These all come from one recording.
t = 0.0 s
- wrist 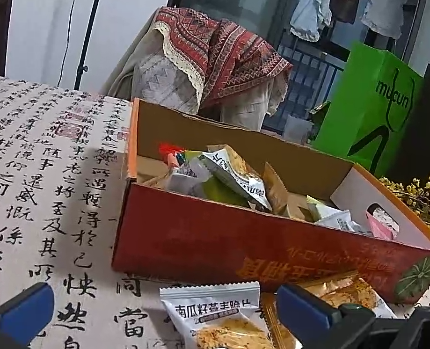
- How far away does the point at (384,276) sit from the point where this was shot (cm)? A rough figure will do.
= 28
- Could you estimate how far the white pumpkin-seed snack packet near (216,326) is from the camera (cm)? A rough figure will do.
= 19
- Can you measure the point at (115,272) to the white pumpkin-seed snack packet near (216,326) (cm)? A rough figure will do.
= 8
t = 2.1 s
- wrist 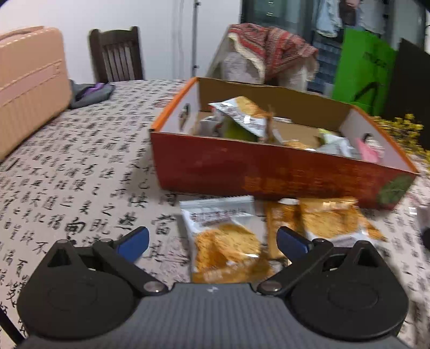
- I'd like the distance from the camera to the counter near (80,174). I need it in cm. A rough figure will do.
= 22
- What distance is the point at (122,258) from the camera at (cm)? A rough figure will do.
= 7
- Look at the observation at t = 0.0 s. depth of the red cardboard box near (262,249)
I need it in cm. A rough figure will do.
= 24
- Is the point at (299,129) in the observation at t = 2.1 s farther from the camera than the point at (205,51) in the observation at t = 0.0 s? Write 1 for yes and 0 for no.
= 0
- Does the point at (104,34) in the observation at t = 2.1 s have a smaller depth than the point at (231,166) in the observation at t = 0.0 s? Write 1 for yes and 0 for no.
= 0
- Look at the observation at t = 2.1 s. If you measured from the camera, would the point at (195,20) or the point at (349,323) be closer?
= point at (349,323)
